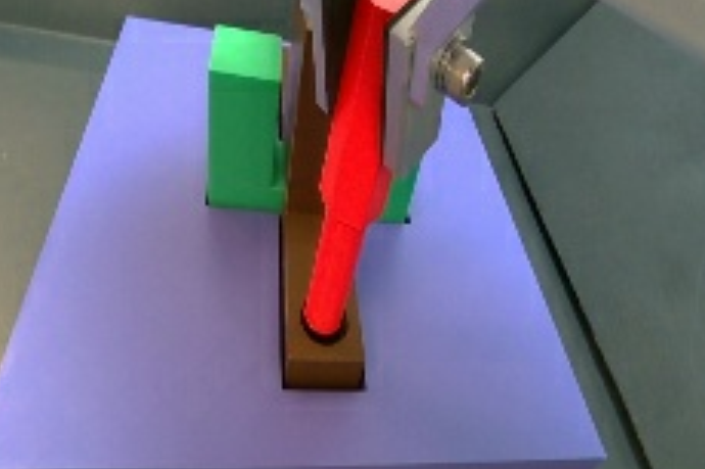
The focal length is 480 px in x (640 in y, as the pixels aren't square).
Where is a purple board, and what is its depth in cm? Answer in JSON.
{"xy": [136, 400], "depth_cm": 16.8}
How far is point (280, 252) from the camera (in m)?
0.223
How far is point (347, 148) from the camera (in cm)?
15.2
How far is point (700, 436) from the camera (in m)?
0.245
